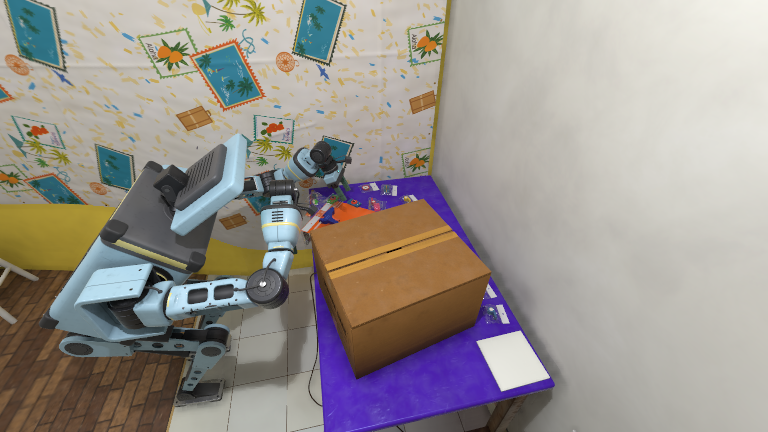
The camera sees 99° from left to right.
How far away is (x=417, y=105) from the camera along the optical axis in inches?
59.94

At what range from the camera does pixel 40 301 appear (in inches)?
72.33

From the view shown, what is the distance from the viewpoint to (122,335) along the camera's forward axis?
0.874m

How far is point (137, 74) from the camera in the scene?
124.6 centimetres

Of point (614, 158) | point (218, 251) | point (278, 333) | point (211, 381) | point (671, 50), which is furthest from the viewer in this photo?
point (218, 251)

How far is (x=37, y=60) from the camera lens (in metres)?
1.224

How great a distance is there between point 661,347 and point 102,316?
126.0cm

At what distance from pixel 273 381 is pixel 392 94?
1.407m

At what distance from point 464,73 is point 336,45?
20.10 inches

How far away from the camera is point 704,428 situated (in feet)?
1.845

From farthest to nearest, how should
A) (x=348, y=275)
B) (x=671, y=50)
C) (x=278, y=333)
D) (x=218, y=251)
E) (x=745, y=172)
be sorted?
(x=218, y=251) > (x=278, y=333) > (x=348, y=275) > (x=671, y=50) > (x=745, y=172)

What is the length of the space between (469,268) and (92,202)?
1.868 meters

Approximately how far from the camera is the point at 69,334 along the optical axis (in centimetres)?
106.4

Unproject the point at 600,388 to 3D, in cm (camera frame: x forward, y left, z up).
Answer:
(78.5, -51.5, -41.0)

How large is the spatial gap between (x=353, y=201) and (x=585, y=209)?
96.9 centimetres

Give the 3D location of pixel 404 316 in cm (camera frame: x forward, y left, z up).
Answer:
(82.0, -5.1, -25.0)

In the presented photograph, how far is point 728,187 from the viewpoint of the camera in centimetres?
48.5

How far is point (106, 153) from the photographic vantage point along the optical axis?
146.8cm

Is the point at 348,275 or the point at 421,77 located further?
the point at 421,77

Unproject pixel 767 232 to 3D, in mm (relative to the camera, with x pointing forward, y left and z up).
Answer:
(449, -521, -22)

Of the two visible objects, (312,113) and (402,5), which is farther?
(312,113)

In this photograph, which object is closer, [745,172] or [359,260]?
[745,172]

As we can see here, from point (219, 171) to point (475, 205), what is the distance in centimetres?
91.8
